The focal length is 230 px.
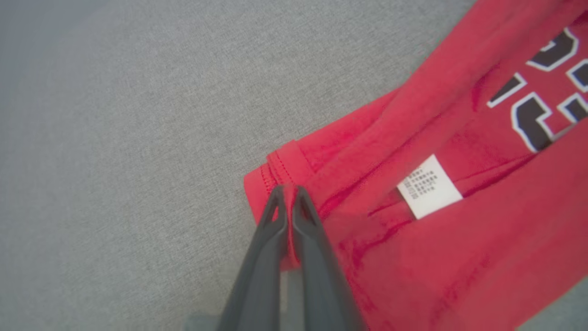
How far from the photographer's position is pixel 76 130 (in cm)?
17.5

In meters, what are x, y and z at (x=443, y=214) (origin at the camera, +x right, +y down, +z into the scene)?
(0.076, 0.019, 0.113)

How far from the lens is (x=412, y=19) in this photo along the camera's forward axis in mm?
149

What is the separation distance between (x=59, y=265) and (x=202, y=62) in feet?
0.58

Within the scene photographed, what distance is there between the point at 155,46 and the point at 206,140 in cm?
10.9

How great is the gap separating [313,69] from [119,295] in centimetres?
19.1

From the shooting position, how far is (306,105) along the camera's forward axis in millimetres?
145

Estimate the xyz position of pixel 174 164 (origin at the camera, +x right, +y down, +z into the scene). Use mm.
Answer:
(-80, -9, 149)

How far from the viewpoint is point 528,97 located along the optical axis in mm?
121

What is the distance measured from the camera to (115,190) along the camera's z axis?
152mm

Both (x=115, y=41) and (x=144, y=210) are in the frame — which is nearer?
(x=144, y=210)

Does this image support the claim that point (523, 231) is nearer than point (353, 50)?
Yes

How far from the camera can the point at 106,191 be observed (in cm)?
15.3

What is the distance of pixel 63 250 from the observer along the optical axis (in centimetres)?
14.9

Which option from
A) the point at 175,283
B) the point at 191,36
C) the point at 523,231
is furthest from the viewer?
the point at 191,36

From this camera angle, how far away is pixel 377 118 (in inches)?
5.10

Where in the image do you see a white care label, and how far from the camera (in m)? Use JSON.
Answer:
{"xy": [430, 186], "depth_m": 0.118}

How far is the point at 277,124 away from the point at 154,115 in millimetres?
95
